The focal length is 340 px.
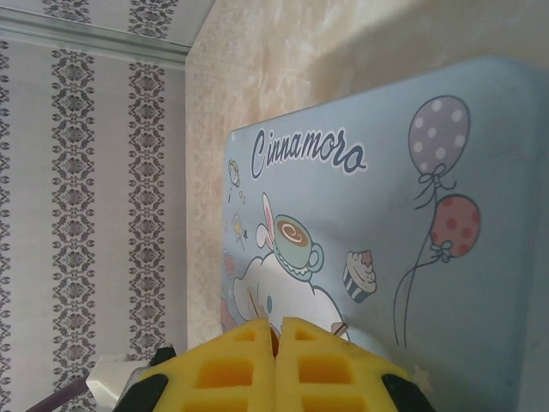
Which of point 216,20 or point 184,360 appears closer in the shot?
point 184,360

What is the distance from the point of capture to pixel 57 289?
62.5cm

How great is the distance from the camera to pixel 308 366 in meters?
0.071

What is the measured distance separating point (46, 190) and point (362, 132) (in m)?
0.689

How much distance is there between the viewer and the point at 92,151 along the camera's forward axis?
651 mm

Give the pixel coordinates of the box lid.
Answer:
(386,172)

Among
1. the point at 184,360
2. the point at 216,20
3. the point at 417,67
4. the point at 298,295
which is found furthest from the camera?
the point at 216,20

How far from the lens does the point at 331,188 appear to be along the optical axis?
10.5 centimetres

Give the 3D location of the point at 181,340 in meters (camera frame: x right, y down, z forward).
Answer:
(-0.199, 0.279, 0.718)

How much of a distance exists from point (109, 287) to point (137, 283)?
0.053 m

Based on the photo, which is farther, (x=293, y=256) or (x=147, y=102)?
(x=147, y=102)

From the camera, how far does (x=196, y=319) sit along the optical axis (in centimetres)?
60.3

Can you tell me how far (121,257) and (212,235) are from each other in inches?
11.01

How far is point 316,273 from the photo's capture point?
10.8 cm

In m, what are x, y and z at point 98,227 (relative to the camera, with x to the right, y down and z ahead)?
(-0.345, 0.035, 0.655)

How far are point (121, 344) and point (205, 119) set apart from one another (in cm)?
47.7

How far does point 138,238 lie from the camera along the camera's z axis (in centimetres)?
68.7

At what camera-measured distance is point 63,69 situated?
629 mm
